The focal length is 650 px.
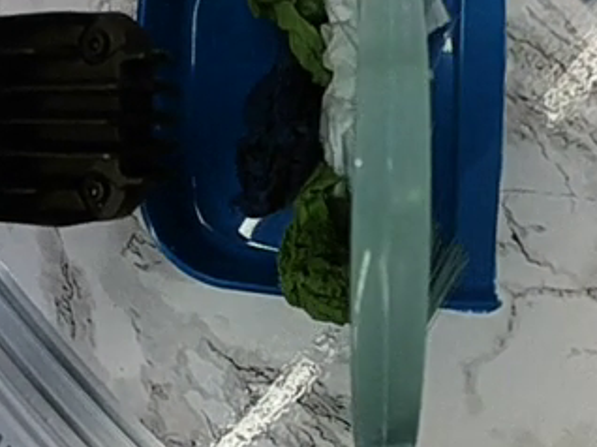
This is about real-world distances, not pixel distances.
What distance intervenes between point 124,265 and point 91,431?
0.103 m

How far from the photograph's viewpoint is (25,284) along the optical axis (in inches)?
12.99

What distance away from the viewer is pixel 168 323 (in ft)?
0.989

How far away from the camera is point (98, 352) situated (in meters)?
0.320

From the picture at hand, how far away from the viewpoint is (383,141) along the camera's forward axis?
8.2 centimetres

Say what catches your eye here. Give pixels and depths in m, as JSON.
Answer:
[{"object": "mint-green brush", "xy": [389, 205], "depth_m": 0.080}]

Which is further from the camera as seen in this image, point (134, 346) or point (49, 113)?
point (134, 346)

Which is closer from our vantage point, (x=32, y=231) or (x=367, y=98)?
(x=367, y=98)

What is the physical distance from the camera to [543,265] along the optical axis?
24.0 centimetres

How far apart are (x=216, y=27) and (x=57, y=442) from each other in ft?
0.854

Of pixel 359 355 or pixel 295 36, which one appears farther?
pixel 295 36

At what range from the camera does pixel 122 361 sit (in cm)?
31.5

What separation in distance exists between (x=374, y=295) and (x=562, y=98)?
18.2 centimetres

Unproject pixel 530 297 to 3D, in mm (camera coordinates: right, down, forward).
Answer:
(91, 30, 243)

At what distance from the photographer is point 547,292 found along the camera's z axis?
0.789 feet

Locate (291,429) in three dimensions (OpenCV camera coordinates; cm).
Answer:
(-0.4, 9.4, 28.8)

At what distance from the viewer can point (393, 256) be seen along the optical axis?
0.079m

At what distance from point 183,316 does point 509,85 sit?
17.7 cm
